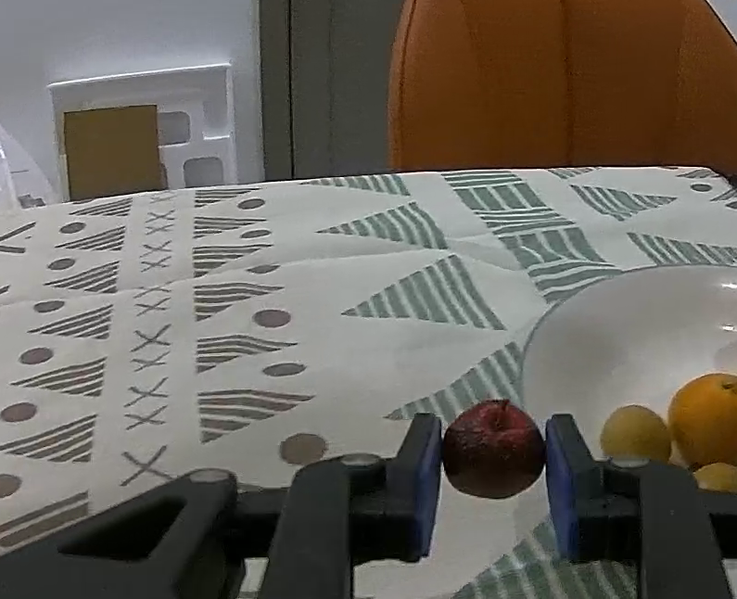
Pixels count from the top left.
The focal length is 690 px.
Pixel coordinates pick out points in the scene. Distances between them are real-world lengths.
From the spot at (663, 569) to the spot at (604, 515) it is 27 millimeters.
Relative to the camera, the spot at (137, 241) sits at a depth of 419 millimeters.
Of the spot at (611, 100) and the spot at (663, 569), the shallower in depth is the spot at (663, 569).
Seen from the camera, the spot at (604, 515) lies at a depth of 95 millimeters.
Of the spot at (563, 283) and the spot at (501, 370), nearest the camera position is the spot at (501, 370).
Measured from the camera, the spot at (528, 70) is 720 millimeters away.
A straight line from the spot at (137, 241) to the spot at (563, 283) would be 259 millimeters long.
